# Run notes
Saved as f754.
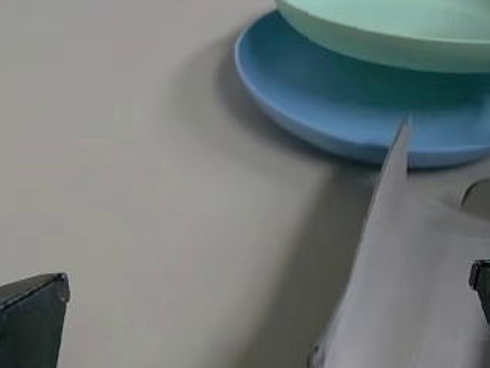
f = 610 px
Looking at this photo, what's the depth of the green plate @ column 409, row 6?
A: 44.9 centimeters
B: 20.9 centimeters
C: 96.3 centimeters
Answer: A
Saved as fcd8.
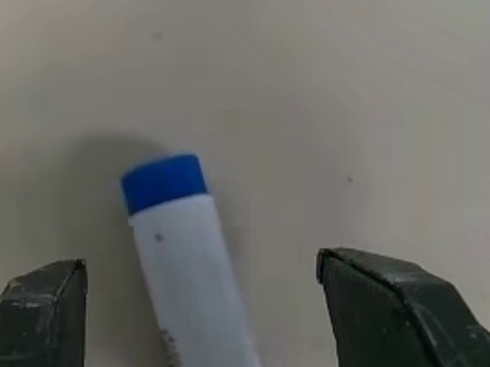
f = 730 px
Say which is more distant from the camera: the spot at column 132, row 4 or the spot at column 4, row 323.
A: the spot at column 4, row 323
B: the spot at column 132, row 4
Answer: B
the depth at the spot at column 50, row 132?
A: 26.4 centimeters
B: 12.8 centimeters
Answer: B
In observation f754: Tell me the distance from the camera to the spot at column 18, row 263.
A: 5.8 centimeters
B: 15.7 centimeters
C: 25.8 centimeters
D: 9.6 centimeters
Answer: C
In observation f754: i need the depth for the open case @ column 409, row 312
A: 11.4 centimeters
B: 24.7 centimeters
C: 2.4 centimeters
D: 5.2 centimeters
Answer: B
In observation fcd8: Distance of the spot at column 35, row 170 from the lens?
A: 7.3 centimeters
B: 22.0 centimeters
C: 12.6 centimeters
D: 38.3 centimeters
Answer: C
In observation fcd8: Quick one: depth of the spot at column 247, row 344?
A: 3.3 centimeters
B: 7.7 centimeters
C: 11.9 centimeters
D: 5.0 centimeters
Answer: C
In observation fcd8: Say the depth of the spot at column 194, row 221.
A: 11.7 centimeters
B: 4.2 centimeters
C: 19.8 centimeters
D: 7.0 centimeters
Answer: A
